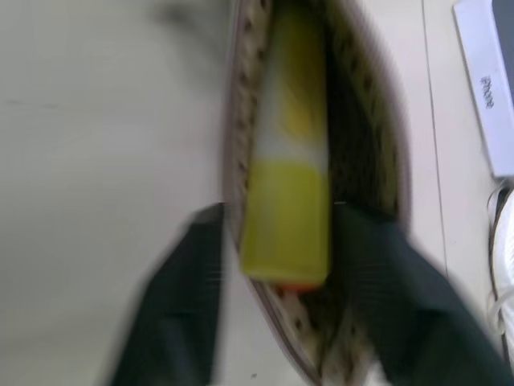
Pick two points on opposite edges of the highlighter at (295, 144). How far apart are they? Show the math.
True size: about 2.5 cm
Edge pixels: (253, 142), (327, 147)
Size in pixels = sqrt((327 - 253)^2 + (147 - 142)^2) = 74 px
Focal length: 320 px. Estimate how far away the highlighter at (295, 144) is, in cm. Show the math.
Distance from the camera = focal length * true size / size in pixels = 320 * 2.5 / 74 = 10.8 cm
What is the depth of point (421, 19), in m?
0.262
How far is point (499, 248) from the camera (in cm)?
31.5
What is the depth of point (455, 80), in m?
0.294
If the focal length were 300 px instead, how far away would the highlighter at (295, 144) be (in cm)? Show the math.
Distance from the camera = focal length * true size / size in pixels = 300 * 2.5 / 74 = 10.1 cm
